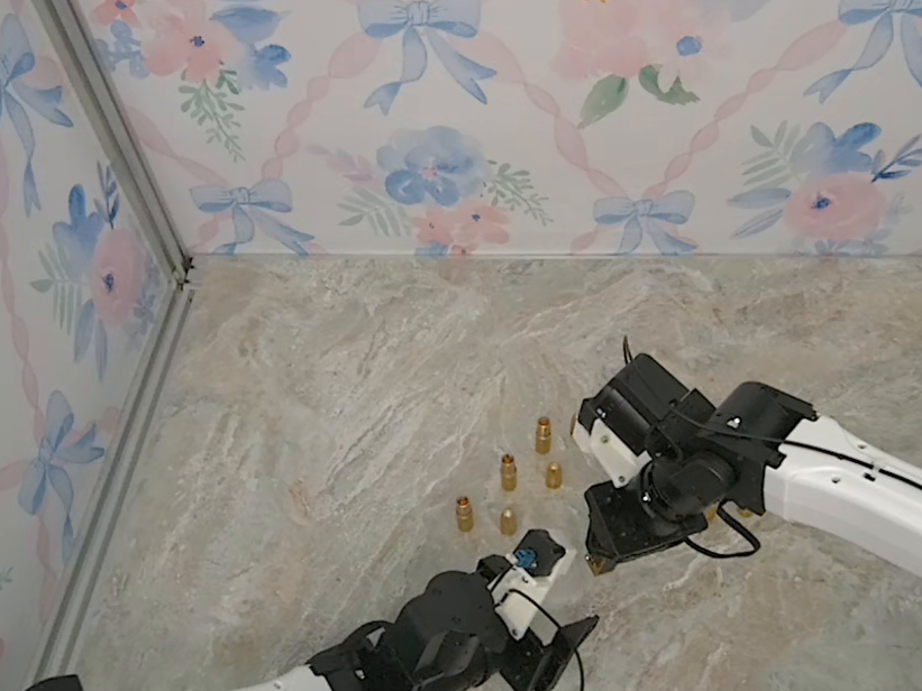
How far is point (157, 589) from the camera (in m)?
0.92
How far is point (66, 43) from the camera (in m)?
0.96
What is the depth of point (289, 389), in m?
1.09
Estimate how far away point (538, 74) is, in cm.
104.0
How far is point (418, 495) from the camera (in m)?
0.99
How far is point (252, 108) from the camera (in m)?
1.07
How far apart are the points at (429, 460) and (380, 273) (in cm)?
33.2
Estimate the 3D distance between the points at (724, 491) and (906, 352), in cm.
67.7
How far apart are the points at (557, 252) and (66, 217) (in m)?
0.65
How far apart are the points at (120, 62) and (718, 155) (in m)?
0.77
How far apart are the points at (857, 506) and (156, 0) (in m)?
0.91
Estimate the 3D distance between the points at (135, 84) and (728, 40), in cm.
72.8
